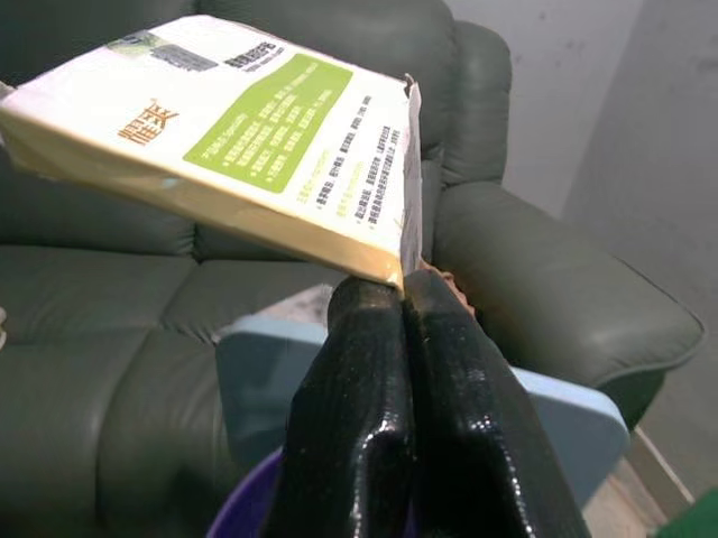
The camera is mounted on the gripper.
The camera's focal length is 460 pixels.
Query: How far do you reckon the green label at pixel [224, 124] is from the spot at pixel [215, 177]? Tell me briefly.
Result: Looks like 0.025 m.
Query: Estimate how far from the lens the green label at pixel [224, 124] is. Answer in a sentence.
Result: I'd say 0.105 m.
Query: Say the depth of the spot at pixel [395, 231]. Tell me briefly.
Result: Depth: 0.093 m.
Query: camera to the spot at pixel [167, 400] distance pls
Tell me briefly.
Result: Roughly 0.584 m from the viewpoint.
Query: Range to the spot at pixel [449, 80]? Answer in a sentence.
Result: The depth is 0.956 m.
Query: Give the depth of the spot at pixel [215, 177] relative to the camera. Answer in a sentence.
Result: The depth is 0.086 m.
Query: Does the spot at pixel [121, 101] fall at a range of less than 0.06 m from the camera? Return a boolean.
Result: False
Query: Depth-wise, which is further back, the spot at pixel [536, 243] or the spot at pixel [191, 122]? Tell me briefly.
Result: Probably the spot at pixel [536, 243].
